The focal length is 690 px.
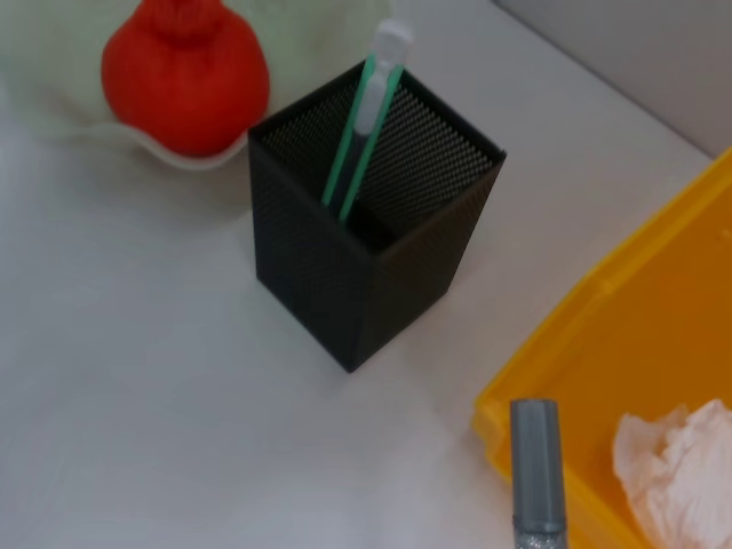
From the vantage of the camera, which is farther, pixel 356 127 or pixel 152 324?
pixel 152 324

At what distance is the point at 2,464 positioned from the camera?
0.974ft

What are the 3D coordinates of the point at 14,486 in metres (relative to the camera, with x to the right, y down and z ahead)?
(-0.151, 0.088, 0.293)

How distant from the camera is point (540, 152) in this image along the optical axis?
41.5 centimetres

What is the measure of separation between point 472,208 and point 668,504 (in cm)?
14.2

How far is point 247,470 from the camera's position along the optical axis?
0.306m

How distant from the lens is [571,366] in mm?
324

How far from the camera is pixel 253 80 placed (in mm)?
365

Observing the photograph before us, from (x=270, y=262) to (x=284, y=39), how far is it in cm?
17.2

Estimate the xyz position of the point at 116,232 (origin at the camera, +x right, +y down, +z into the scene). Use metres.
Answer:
(-0.132, -0.022, 0.357)

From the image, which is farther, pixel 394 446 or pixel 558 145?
pixel 558 145

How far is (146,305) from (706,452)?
259 millimetres

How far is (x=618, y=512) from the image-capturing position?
0.308m

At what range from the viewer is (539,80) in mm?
444

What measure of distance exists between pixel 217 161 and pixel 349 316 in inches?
4.02

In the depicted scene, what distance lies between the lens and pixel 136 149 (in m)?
0.384

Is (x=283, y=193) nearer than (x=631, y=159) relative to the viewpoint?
Yes

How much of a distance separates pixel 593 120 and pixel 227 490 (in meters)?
0.305

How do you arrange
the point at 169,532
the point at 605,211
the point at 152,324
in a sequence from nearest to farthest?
the point at 169,532 < the point at 152,324 < the point at 605,211

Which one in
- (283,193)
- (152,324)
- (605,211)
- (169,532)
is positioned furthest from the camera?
(605,211)

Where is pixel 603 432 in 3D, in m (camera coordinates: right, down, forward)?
(0.107, 0.073, 0.325)

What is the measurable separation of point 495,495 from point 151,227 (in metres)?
0.216

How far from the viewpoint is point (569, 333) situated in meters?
0.246
